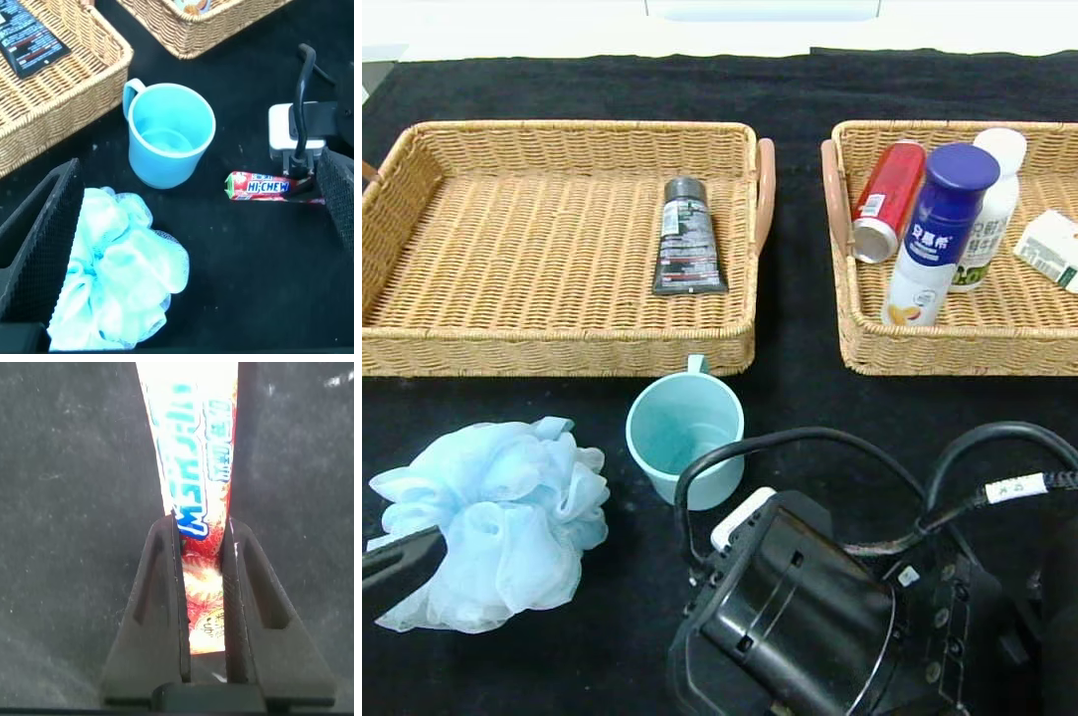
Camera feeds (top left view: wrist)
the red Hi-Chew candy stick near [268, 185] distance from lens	13.6 inches
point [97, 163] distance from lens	14.0 inches
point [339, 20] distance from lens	21.1 inches
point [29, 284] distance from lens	3.0 inches
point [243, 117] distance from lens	16.4 inches
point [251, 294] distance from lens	12.6 inches
